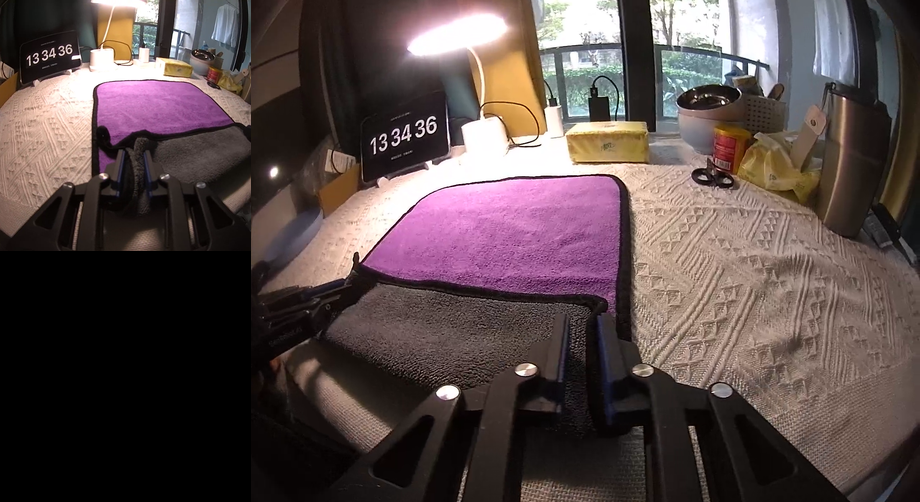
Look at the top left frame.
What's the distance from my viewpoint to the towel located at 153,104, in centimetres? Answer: 21.7 centimetres from the camera.
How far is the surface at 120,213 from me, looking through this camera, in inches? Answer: The depth is 3.4 inches.
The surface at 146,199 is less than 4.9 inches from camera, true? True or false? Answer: True
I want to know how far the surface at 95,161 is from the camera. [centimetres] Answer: Estimated at 13.0 centimetres.
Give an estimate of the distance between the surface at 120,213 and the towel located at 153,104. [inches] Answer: It comes to 7.3 inches.
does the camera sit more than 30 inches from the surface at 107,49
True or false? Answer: False
